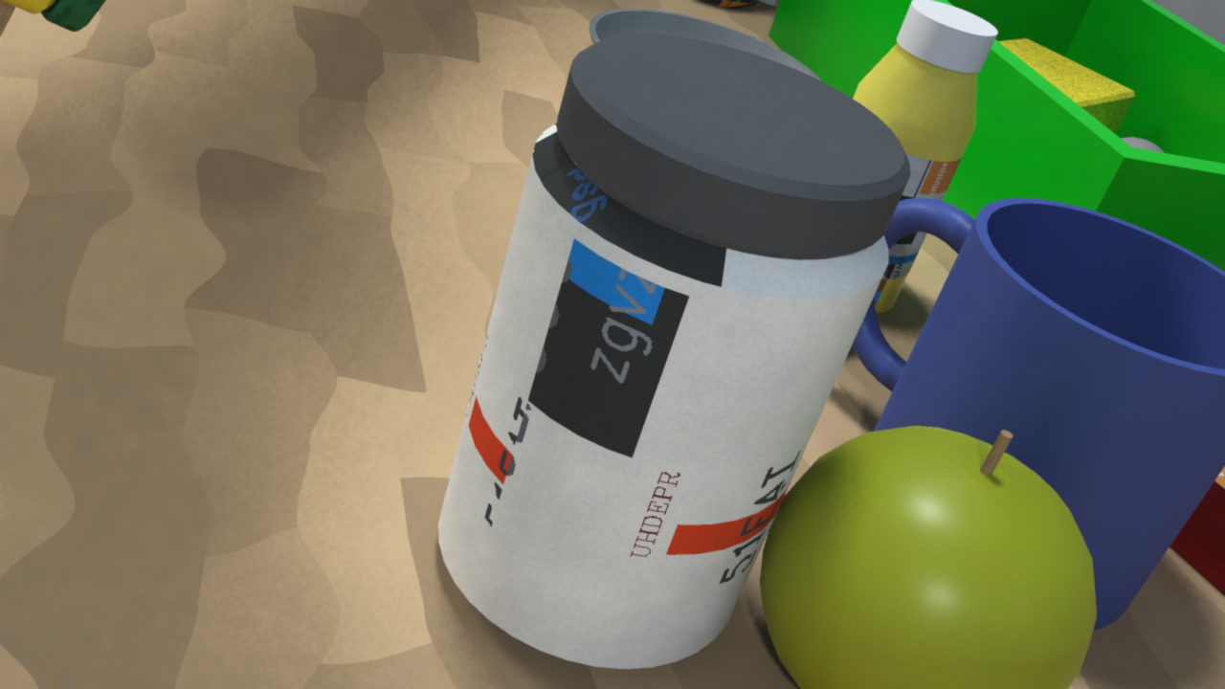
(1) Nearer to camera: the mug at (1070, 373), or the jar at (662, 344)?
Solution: The jar.
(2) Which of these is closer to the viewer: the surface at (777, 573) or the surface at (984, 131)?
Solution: The surface at (777, 573).
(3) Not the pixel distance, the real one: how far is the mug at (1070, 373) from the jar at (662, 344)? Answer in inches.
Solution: 4.7 inches.
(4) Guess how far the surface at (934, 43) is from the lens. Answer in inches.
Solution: 15.6 inches.
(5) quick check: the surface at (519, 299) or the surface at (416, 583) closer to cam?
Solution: The surface at (519, 299).
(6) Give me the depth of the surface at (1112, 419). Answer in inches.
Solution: 11.2 inches.
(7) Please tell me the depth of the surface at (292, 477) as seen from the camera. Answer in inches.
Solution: 11.5 inches.
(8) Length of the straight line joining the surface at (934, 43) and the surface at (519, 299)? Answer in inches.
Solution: 8.7 inches.
